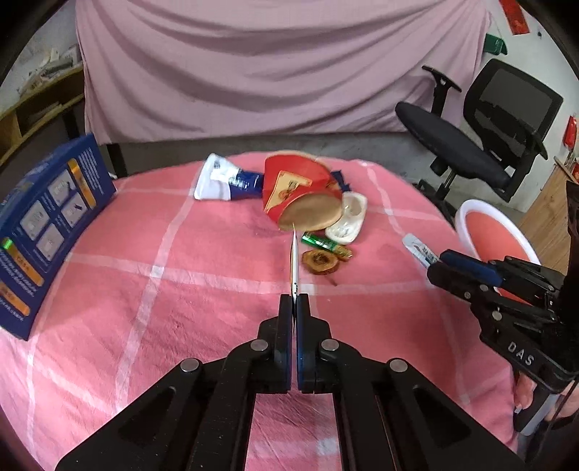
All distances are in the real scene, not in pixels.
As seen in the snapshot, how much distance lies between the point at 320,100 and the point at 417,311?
0.902 m

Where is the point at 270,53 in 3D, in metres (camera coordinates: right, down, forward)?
(-0.075, -0.719, 0.609)

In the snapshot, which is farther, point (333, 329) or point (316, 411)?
point (333, 329)

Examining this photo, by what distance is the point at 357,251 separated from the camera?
0.177 meters

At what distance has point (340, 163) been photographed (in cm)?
27.6

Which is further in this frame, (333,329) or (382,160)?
(382,160)

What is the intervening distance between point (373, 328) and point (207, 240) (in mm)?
133

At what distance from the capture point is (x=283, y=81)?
2.312 ft

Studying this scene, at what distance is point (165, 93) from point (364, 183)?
887 millimetres

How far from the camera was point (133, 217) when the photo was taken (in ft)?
0.542

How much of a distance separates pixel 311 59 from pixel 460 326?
93.5 cm

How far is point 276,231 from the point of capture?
0.180m

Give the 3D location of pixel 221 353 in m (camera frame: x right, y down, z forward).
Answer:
(-0.037, 0.059, 0.106)

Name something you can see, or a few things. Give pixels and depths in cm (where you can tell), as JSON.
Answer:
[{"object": "thin stick sachet", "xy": [295, 263]}, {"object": "blue box", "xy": [40, 232]}, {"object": "red cup", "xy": [300, 192], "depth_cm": 15.4}]

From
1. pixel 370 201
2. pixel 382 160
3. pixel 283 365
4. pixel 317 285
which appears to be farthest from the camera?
pixel 382 160

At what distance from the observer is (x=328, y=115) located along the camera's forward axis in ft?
2.688

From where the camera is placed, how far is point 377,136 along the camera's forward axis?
987mm

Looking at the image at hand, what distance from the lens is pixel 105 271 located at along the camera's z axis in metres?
0.123
